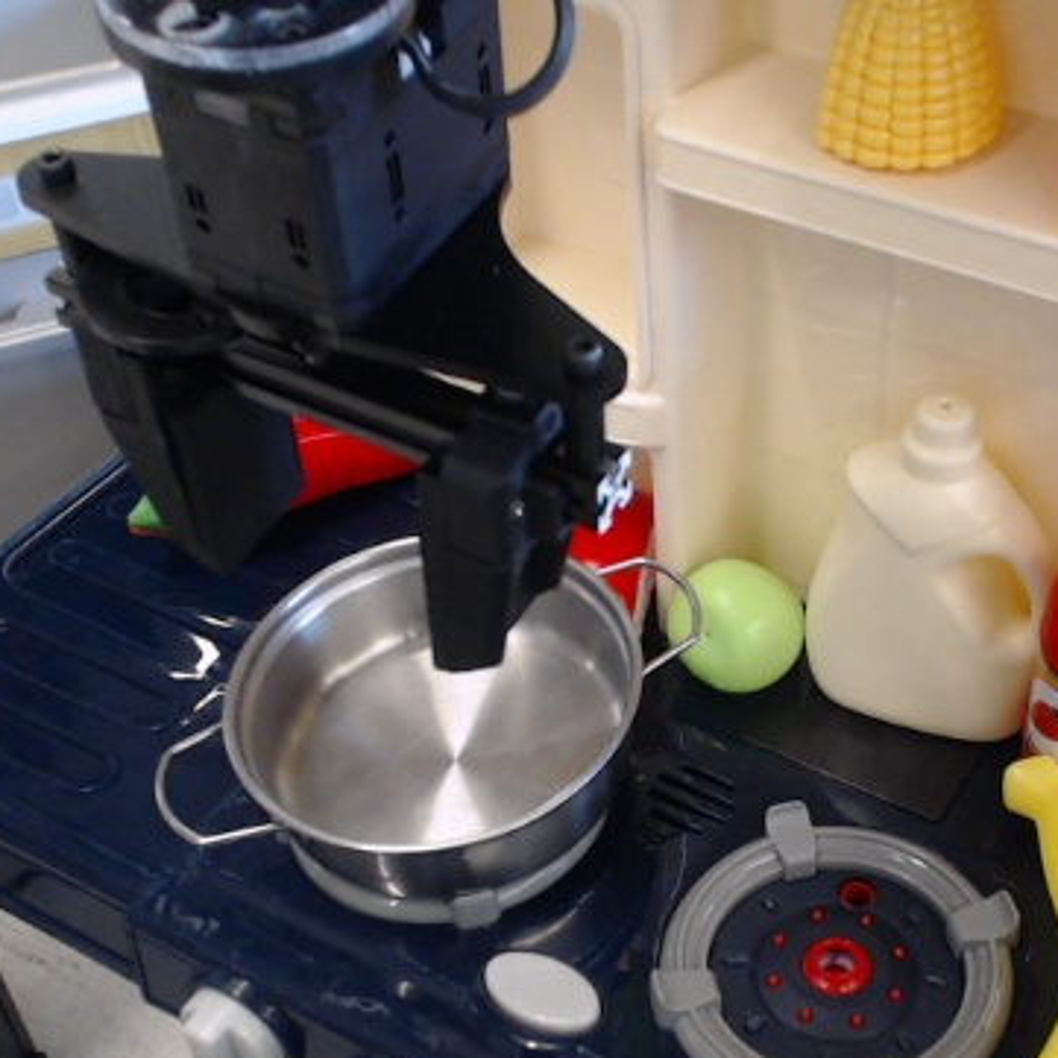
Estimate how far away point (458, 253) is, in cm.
26.3
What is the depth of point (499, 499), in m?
0.258
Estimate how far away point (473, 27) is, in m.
0.251
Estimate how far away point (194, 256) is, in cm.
25.3
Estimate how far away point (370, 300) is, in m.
0.253
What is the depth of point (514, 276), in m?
0.260
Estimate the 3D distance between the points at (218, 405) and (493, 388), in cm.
6.4
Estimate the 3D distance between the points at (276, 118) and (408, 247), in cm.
3.3
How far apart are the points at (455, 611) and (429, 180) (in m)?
0.066
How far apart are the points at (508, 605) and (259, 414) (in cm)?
6.5
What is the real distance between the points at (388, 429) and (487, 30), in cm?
6.0
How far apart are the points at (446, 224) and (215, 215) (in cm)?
3.4
